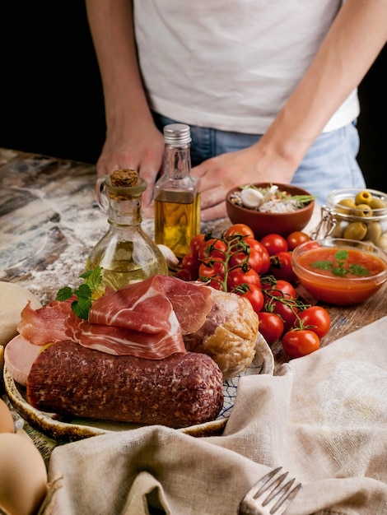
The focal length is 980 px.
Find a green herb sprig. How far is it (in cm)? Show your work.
Pixel: (341, 266)
Edges: (313, 262), (369, 271)
Span in pixels = sqrt((369 - 313)**2 + (271 - 262)**2) = 57 px
True span ~ 7.1 cm
Depth = focal length * true span / span in pixels = 980 * 7.1 / 57 = 122.1 cm
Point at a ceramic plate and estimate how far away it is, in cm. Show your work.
Pixel: (100, 428)
Edges: (26, 420), (271, 373)
Span in pixels = sqrt((271 - 26)**2 + (420 - 373)**2) = 249 px
True span ~ 24.2 cm
Depth = focal length * true span / span in pixels = 980 * 24.2 / 249 = 95.2 cm
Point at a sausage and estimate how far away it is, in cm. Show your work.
Pixel: (126, 386)
Edges: (27, 379), (221, 394)
Span in pixels = sqrt((221 - 27)**2 + (394 - 379)**2) = 195 px
True span ~ 18.8 cm
Depth = focal length * true span / span in pixels = 980 * 18.8 / 195 = 94.5 cm
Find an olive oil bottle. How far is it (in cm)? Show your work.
Pixel: (177, 192)
Edges: (177, 123), (177, 255)
Span in pixels = 255 - 123 = 132 px
True span ~ 17.1 cm
Depth = focal length * true span / span in pixels = 980 * 17.1 / 132 = 127.0 cm
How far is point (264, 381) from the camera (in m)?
0.984
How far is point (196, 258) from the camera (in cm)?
126.2
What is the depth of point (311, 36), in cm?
151.6
